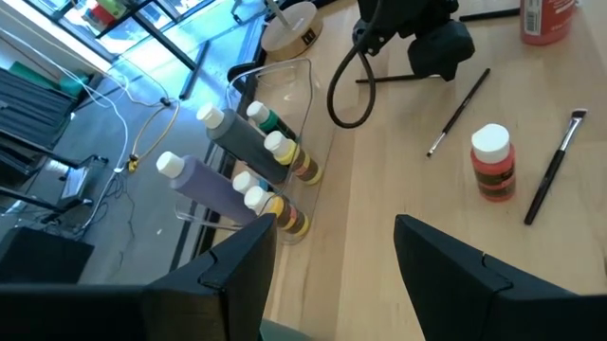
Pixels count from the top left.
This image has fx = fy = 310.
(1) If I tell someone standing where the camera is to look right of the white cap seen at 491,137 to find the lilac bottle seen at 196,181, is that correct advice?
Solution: No.
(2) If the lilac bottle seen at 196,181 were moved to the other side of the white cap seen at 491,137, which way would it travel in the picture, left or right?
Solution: Right.
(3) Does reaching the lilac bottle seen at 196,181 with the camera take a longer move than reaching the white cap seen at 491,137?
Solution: Yes.
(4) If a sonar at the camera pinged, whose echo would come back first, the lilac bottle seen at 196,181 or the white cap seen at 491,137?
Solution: The white cap.
